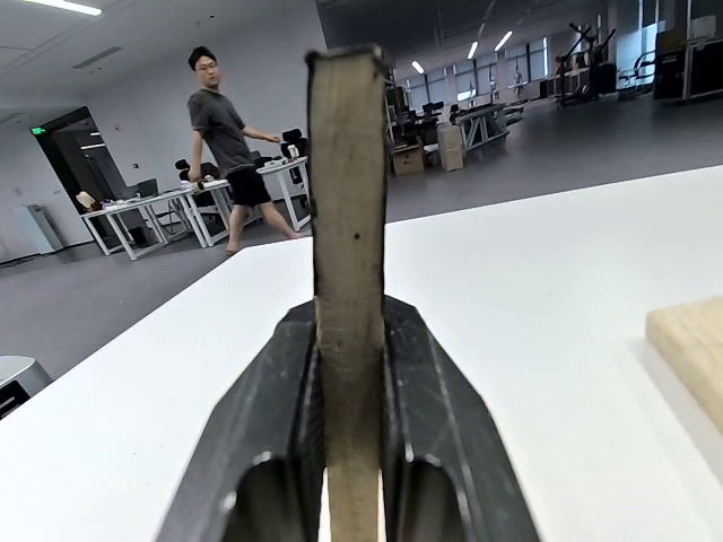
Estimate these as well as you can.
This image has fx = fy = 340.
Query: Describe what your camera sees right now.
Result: A dark gripper holds a long, narrow wooden piece upright over a white surface, while a person in a dark T-shirt and shorts walks past desks in a large office-like room.
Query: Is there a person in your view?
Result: Yes, one person.
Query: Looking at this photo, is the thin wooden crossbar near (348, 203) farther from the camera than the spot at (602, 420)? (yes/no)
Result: no
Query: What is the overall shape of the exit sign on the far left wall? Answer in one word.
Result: Rectangular
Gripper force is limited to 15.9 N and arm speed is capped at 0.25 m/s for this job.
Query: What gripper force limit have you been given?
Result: 15.9 N
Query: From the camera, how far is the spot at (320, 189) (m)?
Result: 0.061 m
